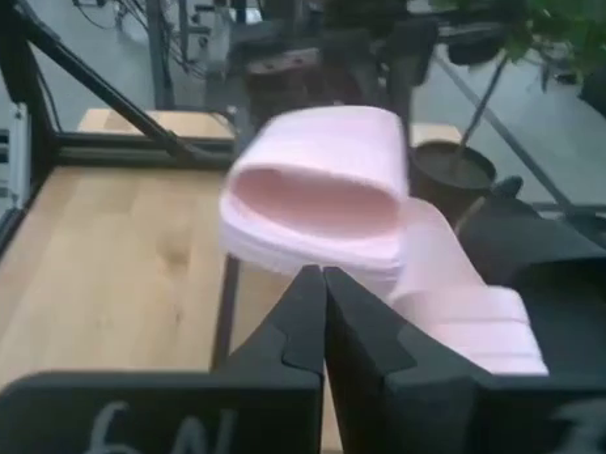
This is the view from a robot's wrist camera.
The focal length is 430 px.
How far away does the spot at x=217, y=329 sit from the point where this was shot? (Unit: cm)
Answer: The spot at x=217, y=329 appears at a camera distance of 48.5 centimetres.
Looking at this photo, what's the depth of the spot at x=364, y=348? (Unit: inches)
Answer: From the lens, the spot at x=364, y=348 is about 2.7 inches away.
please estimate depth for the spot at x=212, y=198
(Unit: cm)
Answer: The range from the camera to the spot at x=212, y=198 is 65.1 centimetres.
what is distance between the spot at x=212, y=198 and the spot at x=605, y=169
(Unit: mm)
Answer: The 3D distance between the spot at x=212, y=198 and the spot at x=605, y=169 comes to 3022 millimetres.
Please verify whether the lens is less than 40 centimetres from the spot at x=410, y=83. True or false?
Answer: True
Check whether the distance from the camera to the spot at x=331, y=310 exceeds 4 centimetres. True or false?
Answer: True
